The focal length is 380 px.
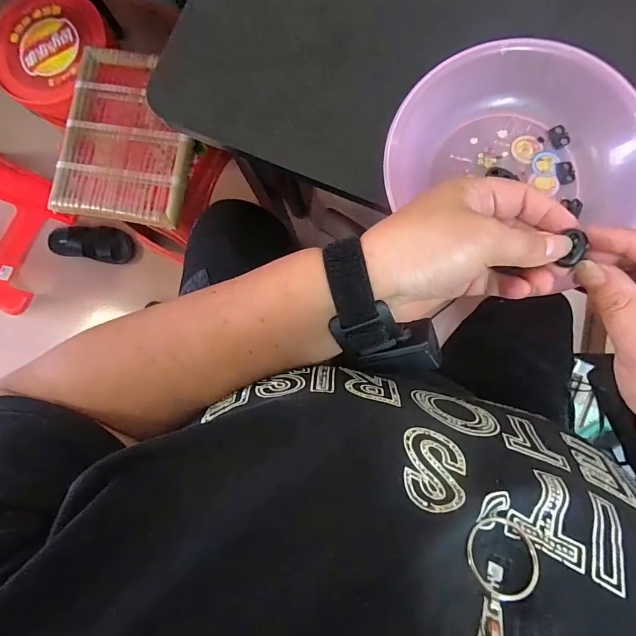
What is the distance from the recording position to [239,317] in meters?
0.214

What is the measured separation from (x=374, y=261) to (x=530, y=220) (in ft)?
0.363

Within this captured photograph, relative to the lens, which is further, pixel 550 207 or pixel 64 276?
pixel 64 276

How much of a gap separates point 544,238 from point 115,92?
0.746 meters

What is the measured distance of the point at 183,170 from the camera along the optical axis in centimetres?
65.2

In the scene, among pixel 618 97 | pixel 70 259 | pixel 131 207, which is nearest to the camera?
pixel 618 97

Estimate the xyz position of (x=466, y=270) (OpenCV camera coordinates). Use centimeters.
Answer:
(7.7, -2.5, 19.7)

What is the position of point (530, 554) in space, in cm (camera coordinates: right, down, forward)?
(8.8, 9.8, 15.7)

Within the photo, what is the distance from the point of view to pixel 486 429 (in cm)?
20.5

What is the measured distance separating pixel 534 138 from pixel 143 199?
579 millimetres

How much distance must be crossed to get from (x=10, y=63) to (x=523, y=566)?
1137mm

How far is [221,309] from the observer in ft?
0.711

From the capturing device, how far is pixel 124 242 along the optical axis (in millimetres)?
1072

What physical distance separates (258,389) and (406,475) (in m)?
0.093

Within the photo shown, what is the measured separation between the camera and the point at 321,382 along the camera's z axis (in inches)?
8.57

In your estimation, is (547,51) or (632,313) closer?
(632,313)

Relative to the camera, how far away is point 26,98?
0.800 meters

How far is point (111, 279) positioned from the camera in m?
1.129

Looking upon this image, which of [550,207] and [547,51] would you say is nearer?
[550,207]

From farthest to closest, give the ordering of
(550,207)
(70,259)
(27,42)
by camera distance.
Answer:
(70,259), (27,42), (550,207)

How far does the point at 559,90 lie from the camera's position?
0.296m

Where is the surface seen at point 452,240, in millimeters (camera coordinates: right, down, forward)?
(69, -40, 194)

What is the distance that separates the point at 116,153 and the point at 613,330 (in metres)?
0.730
